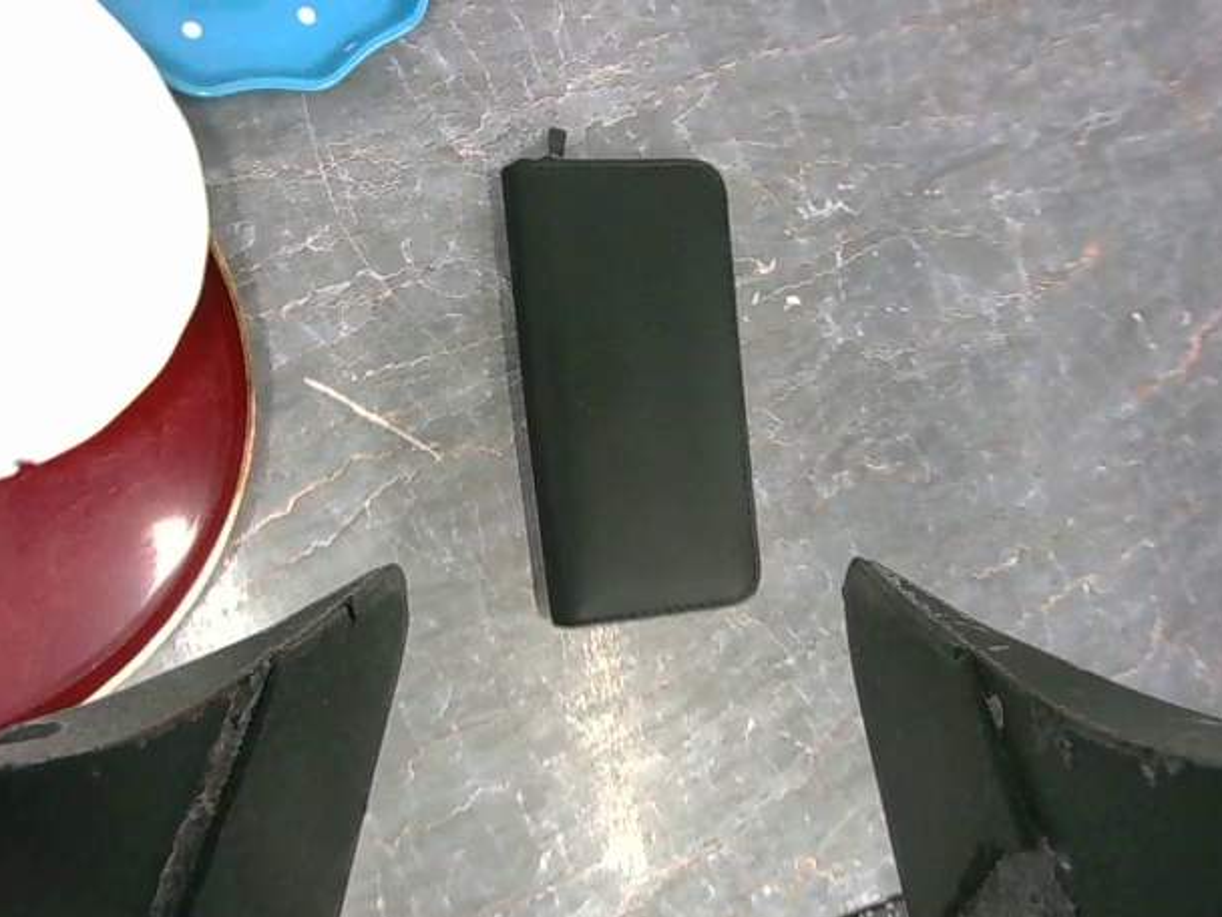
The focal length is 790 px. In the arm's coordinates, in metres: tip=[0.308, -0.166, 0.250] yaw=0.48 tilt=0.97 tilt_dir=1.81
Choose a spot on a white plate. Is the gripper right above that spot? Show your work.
White plate: pixel (93, 256)
Going straight down, the gripper lands at: (466, 547)
Error right in the picture ≈ -0.148 m
Error up in the picture ≈ 0.114 m
Picture right, in the arm's axes = (cos(yaw), sin(yaw)) = (cos(0.48), sin(0.48)) = (0.887, 0.462)
Picture up, in the arm's axes = (-sin(yaw), cos(yaw)) = (-0.462, 0.887)
Move = error right × picture right + error up × picture up = -0.148 × (0.887, 0.462) + 0.114 × (-0.462, 0.887) = (-0.184, 0.033) m
Goal = tip + move = (0.308, -0.166) + (-0.184, 0.033) = (0.124, -0.133) m
Length of the move = √((-0.184)² + 0.033²) = 0.187 m
Lined up (within 0.02 m)? 0.187 ≥ 0.02, so no
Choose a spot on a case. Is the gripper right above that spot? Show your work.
Case: pixel (616, 242)
Going straight down, the gripper lands at: (466, 547)
Error right in the picture ≈ 0.066 m
Error up in the picture ≈ 0.146 m
Picture right, in the arm's axes = (cos(yaw), sin(yaw)) = (cos(0.48), sin(0.48)) = (0.887, 0.462)
Picture up, in the arm's axes = (-sin(yaw), cos(yaw)) = (-0.462, 0.887)
Move = error right × picture right + error up × picture up = 0.066 × (0.887, 0.462) + 0.146 × (-0.462, 0.887) = (-0.009, 0.160) m
Goal = tip + move = (0.308, -0.166) + (-0.009, 0.160) = (0.299, -0.006) m
Length of the move = √((-0.009)² + 0.160²) = 0.160 m
Lined up (within 0.02 m)? 0.160 ≥ 0.02, so no
